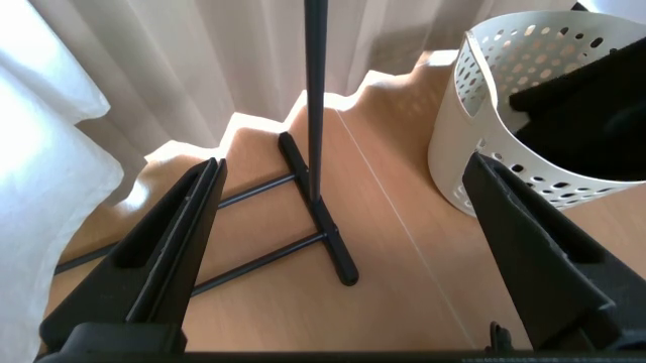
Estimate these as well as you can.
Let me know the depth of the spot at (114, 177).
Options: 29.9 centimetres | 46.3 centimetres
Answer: 46.3 centimetres
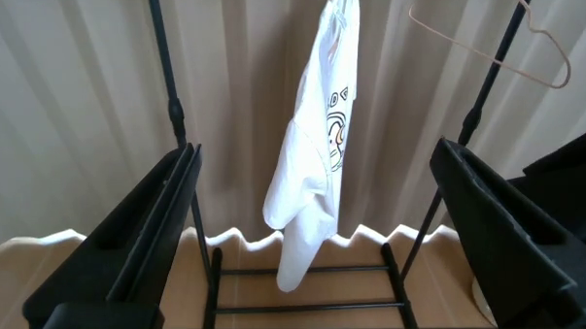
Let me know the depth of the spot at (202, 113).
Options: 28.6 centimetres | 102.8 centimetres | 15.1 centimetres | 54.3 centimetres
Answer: 102.8 centimetres
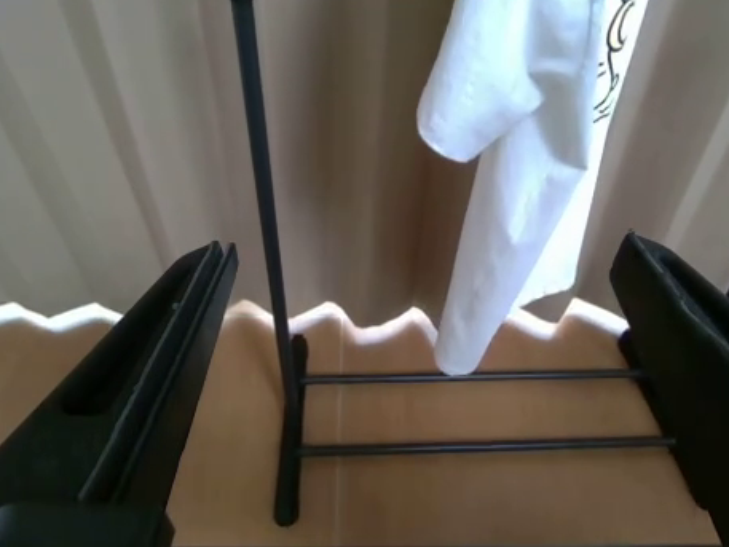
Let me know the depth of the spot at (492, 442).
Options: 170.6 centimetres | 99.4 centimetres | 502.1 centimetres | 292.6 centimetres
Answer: 99.4 centimetres
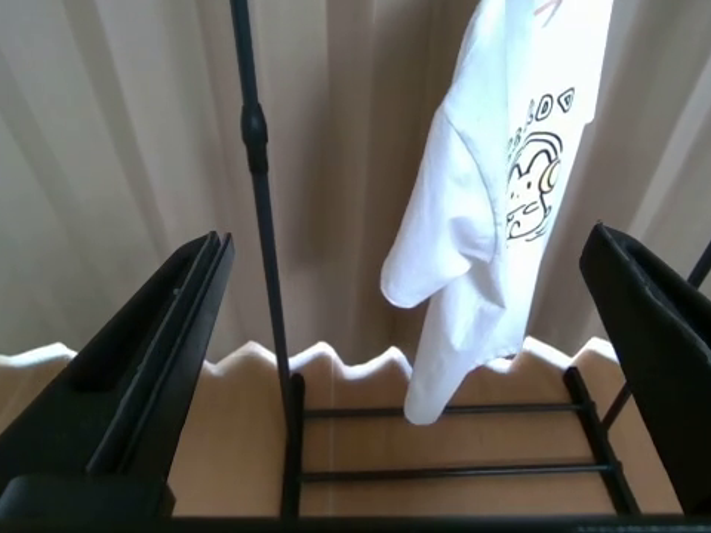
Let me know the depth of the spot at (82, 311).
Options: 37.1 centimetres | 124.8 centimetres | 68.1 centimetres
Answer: 124.8 centimetres
